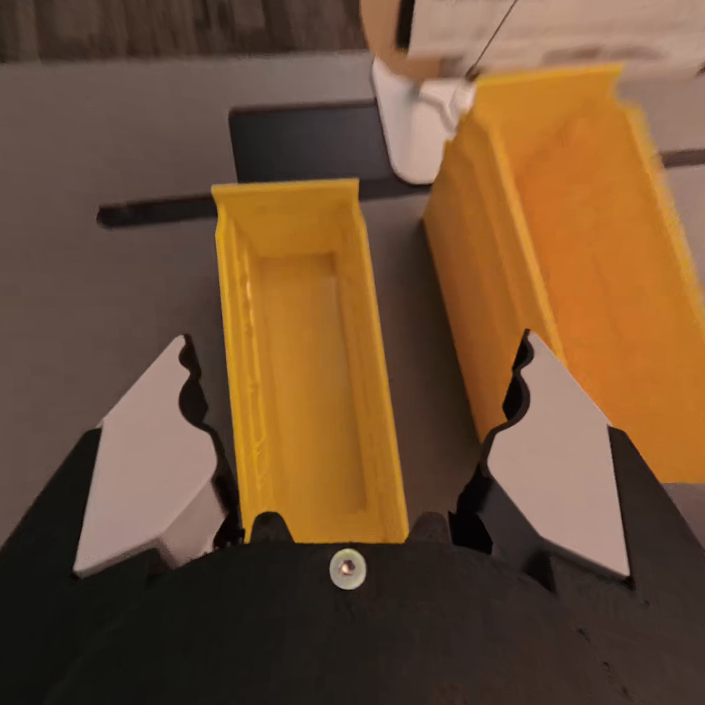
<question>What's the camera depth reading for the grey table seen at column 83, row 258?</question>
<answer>around 305 mm</answer>
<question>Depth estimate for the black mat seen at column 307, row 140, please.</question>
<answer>around 341 mm</answer>
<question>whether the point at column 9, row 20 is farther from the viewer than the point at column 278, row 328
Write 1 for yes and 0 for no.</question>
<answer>1</answer>
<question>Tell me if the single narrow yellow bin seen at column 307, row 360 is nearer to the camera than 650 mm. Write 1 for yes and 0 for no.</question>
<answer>1</answer>
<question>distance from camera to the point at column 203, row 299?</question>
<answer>around 313 mm</answer>
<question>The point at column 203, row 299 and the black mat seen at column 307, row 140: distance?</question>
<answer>around 206 mm</answer>
